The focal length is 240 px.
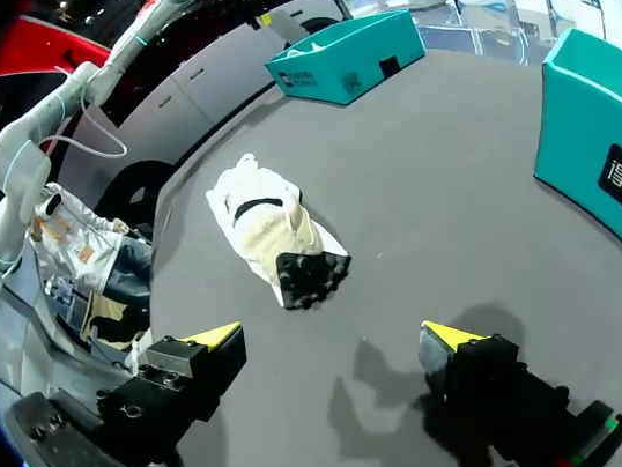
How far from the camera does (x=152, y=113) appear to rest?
1883 mm

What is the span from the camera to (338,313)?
0.237m

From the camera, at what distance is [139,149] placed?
78.44 inches

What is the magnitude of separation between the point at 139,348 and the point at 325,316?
3.345ft

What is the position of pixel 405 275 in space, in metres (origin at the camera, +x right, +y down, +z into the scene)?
(0.091, 0.041, 0.223)

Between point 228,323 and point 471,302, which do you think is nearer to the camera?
point 471,302

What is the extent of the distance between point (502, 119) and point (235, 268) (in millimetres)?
468

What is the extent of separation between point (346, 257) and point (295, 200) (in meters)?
0.082

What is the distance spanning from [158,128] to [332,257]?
2612mm

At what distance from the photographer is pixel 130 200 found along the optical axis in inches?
85.47

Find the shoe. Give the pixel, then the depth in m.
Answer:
(271,221), 0.196 m

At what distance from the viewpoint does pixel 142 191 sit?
2207mm

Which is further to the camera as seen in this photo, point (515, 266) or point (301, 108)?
point (301, 108)

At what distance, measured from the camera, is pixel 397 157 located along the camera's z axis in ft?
1.039

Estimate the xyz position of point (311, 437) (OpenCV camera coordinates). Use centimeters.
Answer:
(-0.5, 19.1, 17.2)

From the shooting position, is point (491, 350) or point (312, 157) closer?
point (491, 350)

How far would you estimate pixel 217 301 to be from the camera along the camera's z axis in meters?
0.340

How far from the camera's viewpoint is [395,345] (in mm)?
190
